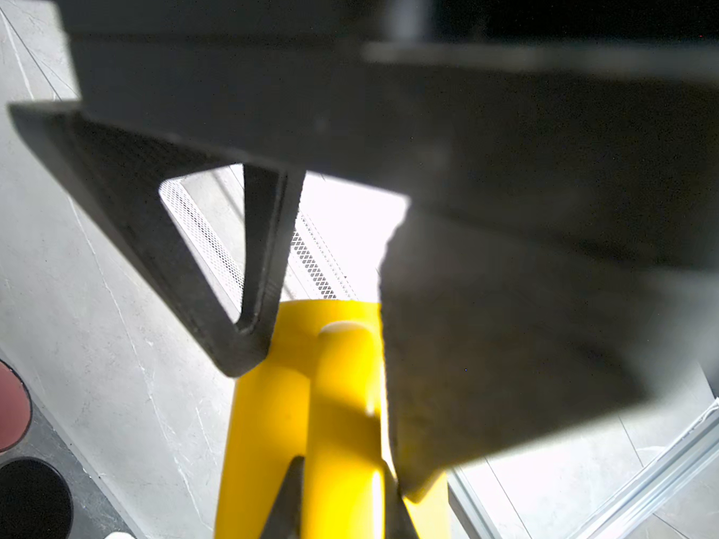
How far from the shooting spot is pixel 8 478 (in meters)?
0.29

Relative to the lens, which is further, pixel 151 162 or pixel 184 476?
pixel 184 476

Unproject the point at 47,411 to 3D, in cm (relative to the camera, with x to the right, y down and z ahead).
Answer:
(-43.1, 18.3, 47.5)

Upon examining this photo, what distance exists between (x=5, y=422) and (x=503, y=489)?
2.305 ft

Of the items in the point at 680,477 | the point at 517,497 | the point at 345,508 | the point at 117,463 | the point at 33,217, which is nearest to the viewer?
the point at 345,508

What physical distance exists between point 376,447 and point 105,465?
1.993ft

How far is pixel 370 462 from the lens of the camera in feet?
0.23

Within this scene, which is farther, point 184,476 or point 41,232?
point 184,476

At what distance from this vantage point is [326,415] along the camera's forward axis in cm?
7.2

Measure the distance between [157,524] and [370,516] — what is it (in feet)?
2.06

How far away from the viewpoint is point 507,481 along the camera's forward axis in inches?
25.62

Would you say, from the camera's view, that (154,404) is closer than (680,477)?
Yes

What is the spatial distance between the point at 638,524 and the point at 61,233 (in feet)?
3.49

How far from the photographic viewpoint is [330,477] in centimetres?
6.8

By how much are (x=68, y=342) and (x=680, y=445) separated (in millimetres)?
1084

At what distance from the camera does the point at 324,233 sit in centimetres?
55.5

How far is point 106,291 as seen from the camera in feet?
1.60

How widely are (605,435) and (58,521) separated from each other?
82.9 centimetres

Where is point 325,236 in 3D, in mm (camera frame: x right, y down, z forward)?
(-55, -47, 555)

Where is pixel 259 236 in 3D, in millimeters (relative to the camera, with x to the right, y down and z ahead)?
(-29, -9, 102)

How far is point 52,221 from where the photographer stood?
0.47 m

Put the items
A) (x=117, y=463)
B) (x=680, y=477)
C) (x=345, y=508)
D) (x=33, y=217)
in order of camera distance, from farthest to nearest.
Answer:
(x=680, y=477) > (x=117, y=463) > (x=33, y=217) > (x=345, y=508)

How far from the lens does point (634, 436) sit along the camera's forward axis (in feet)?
2.36
